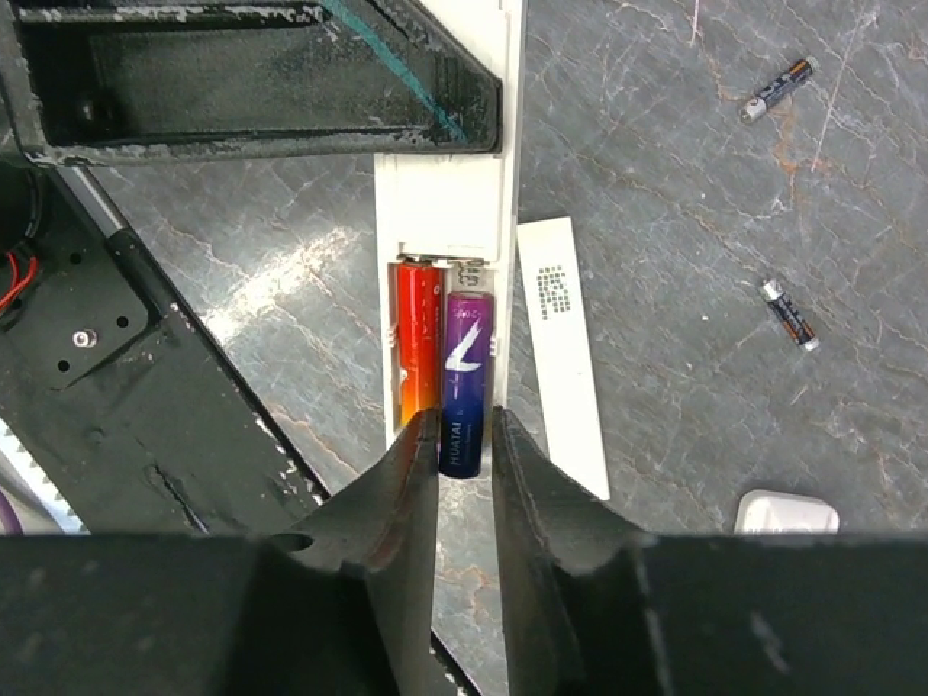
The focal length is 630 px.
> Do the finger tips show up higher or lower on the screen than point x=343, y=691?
higher
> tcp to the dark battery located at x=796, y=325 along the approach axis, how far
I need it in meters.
approx. 0.130 m
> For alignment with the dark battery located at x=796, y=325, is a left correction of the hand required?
no
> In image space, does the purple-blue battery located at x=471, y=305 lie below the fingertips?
no
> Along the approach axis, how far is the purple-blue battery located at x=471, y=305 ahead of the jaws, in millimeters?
approx. 11 mm
